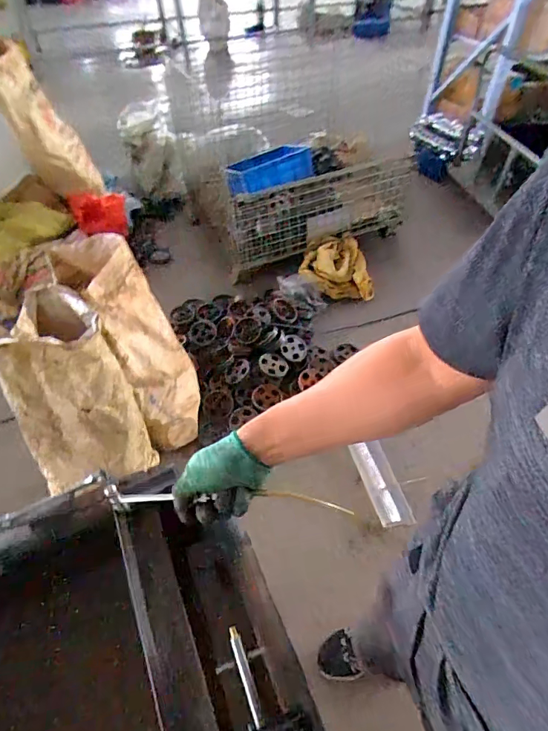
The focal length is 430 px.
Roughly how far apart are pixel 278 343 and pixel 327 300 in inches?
14.29

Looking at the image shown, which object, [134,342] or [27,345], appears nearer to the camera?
[27,345]

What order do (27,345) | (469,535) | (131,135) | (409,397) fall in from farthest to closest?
(131,135) > (27,345) > (409,397) > (469,535)

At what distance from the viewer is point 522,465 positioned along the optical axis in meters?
0.256

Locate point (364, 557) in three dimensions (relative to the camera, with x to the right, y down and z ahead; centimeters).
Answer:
(28.5, 60.6, 134.8)

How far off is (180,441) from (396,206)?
1.574 m

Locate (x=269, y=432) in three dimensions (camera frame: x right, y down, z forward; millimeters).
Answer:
(-6, 79, 501)

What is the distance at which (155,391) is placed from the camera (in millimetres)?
1379

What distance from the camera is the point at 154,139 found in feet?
7.923

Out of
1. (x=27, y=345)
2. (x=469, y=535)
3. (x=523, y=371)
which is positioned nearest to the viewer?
(x=523, y=371)

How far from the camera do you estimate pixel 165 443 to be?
4.799ft

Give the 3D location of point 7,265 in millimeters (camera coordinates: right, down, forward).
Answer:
(-1067, -399, 1707)

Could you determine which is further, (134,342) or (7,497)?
(7,497)

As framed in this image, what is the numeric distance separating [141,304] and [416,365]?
39.09 inches

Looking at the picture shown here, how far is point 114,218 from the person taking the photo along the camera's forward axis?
2.090 m

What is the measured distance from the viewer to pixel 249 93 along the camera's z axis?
2.341 meters

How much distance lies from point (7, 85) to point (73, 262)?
34.18 inches

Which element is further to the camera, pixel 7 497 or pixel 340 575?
pixel 7 497

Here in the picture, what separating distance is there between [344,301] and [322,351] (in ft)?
0.987

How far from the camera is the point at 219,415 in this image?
1.635 m

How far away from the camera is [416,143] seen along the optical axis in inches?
97.70

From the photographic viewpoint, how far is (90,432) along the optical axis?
1.126 m

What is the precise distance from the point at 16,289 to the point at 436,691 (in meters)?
1.924
